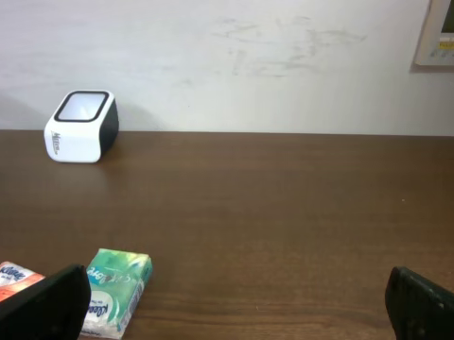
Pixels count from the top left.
How far are the tips of the gripper jaws from the packet near [118, 270] (millimetres)? Number only.
218
